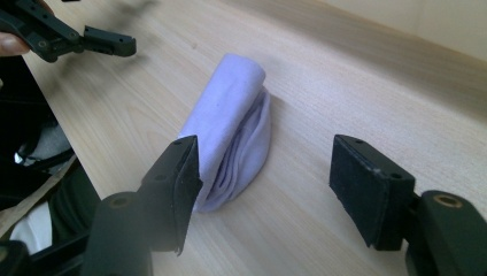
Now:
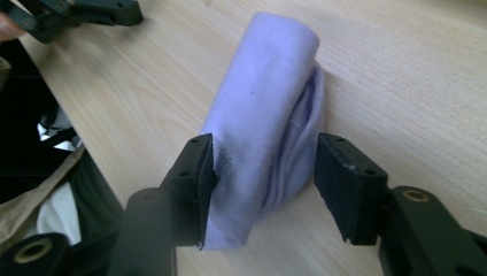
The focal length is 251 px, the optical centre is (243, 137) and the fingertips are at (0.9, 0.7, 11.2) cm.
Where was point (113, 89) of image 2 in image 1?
[109, 108]
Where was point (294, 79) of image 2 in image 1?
[245, 95]
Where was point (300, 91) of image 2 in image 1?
[250, 104]
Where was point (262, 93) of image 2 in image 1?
[224, 104]
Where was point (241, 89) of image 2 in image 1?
[211, 102]
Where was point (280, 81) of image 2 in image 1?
[236, 95]
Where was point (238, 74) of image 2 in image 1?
[210, 93]
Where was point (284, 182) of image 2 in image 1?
[238, 172]
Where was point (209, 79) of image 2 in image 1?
[190, 101]
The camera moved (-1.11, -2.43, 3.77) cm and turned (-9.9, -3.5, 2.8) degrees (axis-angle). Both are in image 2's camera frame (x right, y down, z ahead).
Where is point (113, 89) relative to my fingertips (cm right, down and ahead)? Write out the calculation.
Same point in image 1: (109, 108)
Lens distortion: small
Corrected for the turn = (109, 108) rotated by (9.9, 3.5, -2.8) degrees = (122, 71)
Disparity in y = 71 - 89 = -18 px
Pixels from centre = 71 - 137 = -66 px
Depth = (focal length × move down - pixels from centre × move ahead) / disparity = (251 × (-2.43) - (-66) × 3.77) / (-18) = (-609.93 - (-248.82)) / (-18) = -361.11 / (-18) = 20.1 cm
Right of the camera = (x - centre x) × depth / focal length = (113 - 243) × 20.1 / 251 = -10.4 cm
Down from the camera = (y - centre y) × depth / focal length = (89 - 137) × 20.1 / 251 = -3.8 cm
Offset = (right, down, depth) - fingertips = (-10.4, -3.8, 20.1) - (0.9, 0.7, 11.2) = (-11.3, -4.5, 8.9) cm
Is that point where the fingertips would close? no
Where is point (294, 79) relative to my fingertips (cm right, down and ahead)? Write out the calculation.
Same point in image 1: (245, 95)
Lens distortion: small
Corrected for the turn = (245, 95) rotated by (9.9, 3.5, -2.8) degrees = (258, 48)
Disparity in x = 258 - 294 = -36 px
Pixels from centre = 258 - 243 = 15 px
Depth = (focal length × move right - pixels from centre × move ahead) / disparity = (251 × (-1.11) - 15 × 3.77) / (-36) = (-278.61 - 56.55) / (-36) = -335.16 / (-36) = 9.3 cm
Right of the camera = (x - centre x) × depth / focal length = (294 - 243) × 9.3 / 251 = 1.9 cm
Down from the camera = (y - centre y) × depth / focal length = (79 - 137) × 9.3 / 251 = -2.1 cm
Offset = (right, down, depth) - fingertips = (1.9, -2.1, 9.3) - (0.9, 0.7, 11.2) = (1.0, -2.8, -1.9) cm
Is that point where the fingertips would close? no
